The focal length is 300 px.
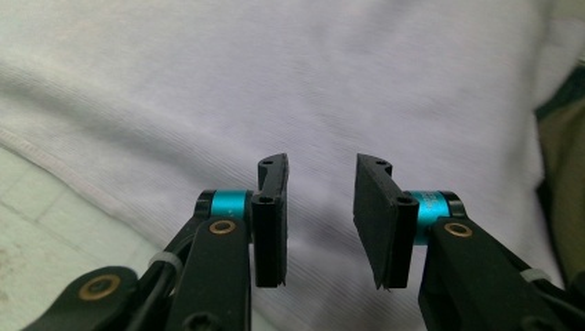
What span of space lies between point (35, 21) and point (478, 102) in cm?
27.1

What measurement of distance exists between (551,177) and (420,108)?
134 millimetres

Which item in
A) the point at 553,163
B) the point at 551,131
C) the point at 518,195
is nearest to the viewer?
the point at 518,195

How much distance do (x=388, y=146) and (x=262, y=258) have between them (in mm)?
91

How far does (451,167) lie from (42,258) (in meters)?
0.179

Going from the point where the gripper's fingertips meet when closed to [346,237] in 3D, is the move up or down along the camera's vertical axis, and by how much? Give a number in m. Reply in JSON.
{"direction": "down", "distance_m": 0.022}

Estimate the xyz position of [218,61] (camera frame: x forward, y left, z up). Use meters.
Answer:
(0.171, 0.042, 0.060)

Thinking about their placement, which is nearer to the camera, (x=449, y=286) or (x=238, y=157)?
(x=449, y=286)

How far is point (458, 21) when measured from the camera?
0.604 ft

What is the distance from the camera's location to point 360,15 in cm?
18.8

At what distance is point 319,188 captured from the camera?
5.22 inches

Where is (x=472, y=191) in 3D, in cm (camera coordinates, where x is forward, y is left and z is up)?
(13.1, -7.9, -1.1)

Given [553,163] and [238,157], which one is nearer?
[238,157]

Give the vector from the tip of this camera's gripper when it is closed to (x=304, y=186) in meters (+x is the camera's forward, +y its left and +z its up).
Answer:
(0.019, 0.004, -0.002)

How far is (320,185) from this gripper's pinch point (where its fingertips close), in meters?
0.020

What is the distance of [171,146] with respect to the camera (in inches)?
5.67

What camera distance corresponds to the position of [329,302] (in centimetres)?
11.1

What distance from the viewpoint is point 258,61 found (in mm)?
170

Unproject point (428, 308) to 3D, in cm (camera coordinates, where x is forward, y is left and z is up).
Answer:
(7.1, -3.2, -3.4)

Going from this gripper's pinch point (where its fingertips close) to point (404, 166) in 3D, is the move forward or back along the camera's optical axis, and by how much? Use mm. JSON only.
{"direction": "forward", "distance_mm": 24}

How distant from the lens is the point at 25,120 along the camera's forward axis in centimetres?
15.3

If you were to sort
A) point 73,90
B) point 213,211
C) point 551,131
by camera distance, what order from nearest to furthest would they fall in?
point 213,211
point 73,90
point 551,131

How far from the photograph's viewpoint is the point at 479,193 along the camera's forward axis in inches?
5.16

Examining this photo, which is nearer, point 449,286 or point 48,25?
point 449,286

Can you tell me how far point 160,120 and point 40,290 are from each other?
0.085 m

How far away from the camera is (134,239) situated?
0.123m

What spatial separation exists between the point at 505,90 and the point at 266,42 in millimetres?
135
